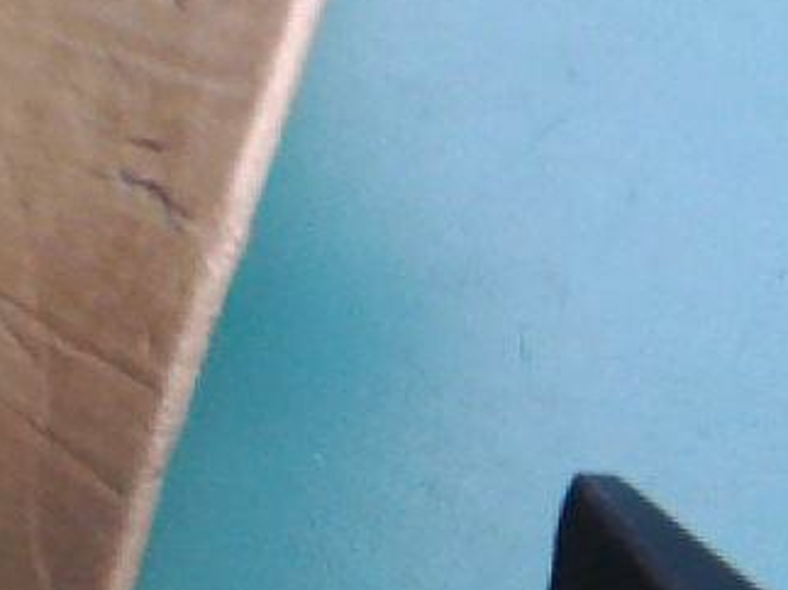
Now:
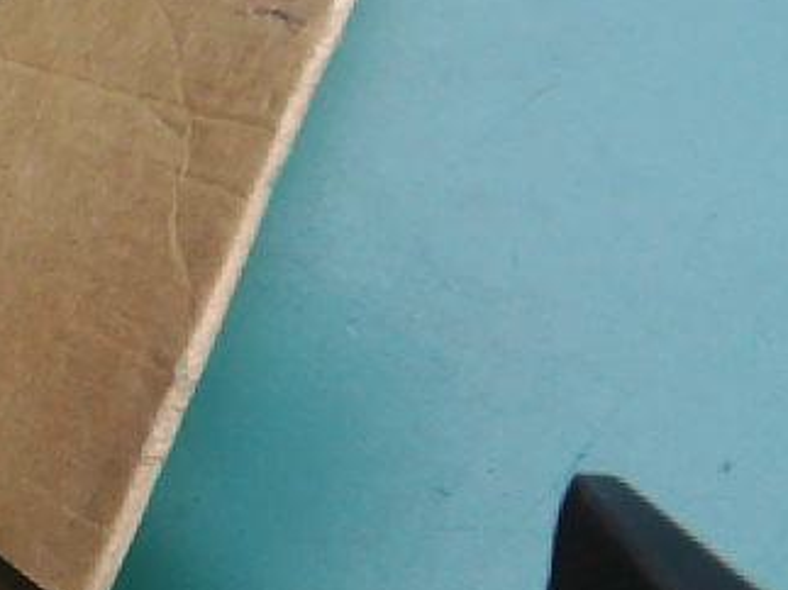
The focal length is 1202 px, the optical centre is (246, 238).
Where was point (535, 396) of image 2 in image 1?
hidden
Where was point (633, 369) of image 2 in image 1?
[679, 481]
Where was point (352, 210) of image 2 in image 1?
[312, 305]
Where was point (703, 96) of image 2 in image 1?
[763, 123]
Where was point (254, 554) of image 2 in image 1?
out of view
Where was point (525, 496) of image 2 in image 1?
out of view
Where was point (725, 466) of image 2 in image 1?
out of view
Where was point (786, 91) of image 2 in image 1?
out of view
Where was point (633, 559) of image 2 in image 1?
on the gripper
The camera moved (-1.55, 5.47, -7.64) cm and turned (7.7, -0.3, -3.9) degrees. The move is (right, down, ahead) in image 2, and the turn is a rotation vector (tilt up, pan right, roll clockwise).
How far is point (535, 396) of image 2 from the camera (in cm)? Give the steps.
In image 1: hidden, so can't triangulate
Depth by eye ≈ 31.4 cm
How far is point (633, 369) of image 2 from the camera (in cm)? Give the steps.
In image 1: (679, 481)
Lens distortion: small
Without the rotation = (679, 481) rotated by (-7.7, 0.3, 3.9) degrees = (679, 686)
Parallax in y = 686 − 369 = 317 px
Pixels from centre = 686 − 238 = 448 px
Depth = (focal length × move down − pixels from centre × move ahead) / parallax = (1202 × 5.47 − 448 × (-7.64)) / 317 = (6574.94 − (-3422.72)) / 317 = 9997.66 / 317 = 31.5 cm
